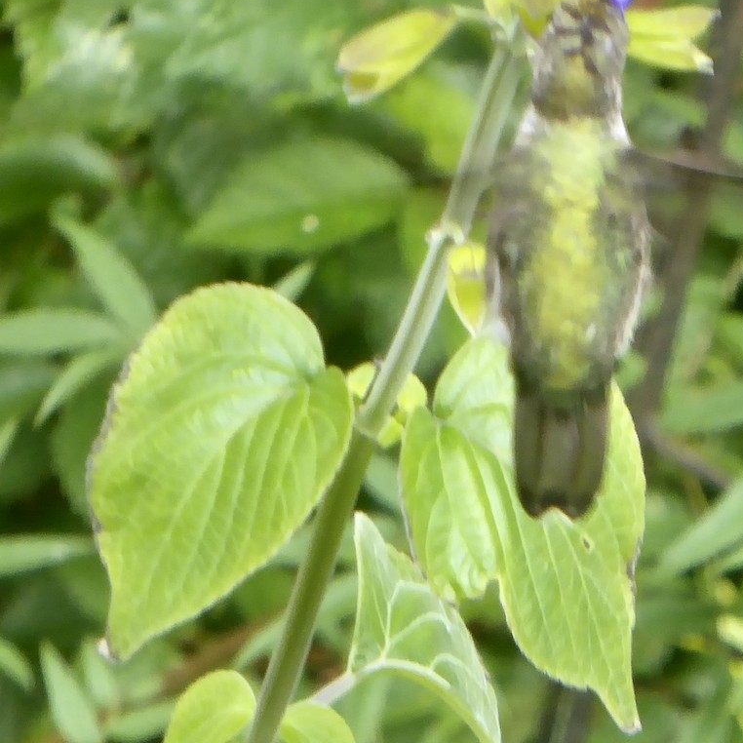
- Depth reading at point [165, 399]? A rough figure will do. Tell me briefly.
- 30 centimetres or so.
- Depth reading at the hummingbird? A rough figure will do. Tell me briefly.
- 33 centimetres or so.
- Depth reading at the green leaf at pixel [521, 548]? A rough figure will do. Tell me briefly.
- 31 centimetres or so.
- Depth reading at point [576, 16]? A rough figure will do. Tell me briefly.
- 30 centimetres or so.
